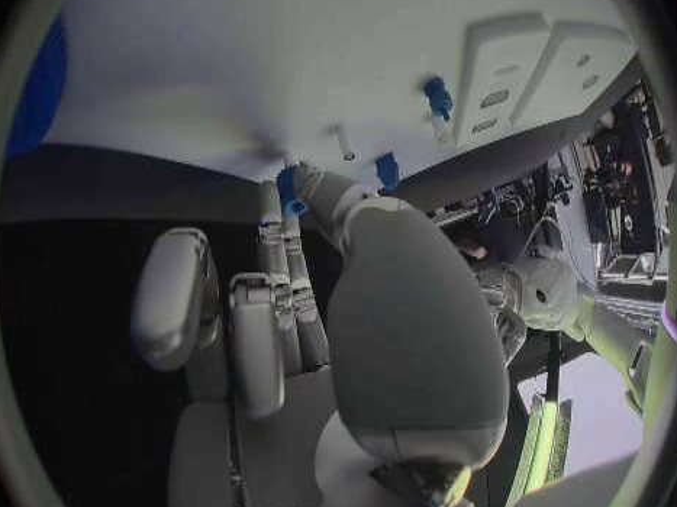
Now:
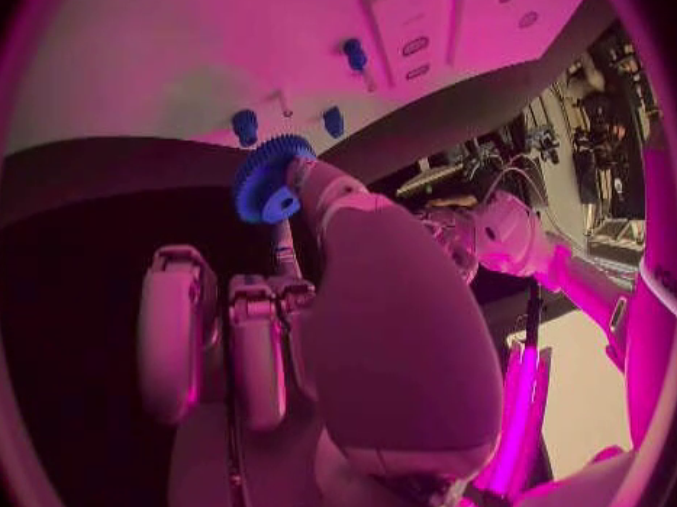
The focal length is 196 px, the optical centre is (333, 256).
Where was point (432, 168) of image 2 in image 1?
[447, 213]
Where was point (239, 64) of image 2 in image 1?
[307, 78]
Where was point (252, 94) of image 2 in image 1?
[309, 127]
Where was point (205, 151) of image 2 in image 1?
[234, 184]
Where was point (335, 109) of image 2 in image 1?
[390, 155]
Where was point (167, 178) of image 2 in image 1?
[185, 209]
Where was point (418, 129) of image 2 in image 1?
[456, 180]
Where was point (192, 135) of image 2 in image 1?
[223, 163]
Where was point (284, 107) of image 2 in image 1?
[346, 149]
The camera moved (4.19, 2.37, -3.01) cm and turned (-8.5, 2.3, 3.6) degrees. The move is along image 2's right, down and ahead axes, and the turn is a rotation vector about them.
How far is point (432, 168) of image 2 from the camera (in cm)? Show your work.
Same point in image 1: (447, 213)
Lens distortion: too large to triangulate
Depth by eye ~ 143.7 cm
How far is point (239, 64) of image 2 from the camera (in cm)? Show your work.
Same point in image 1: (307, 78)
Lens distortion: too large to triangulate
Depth by eye ~ 9.7 cm
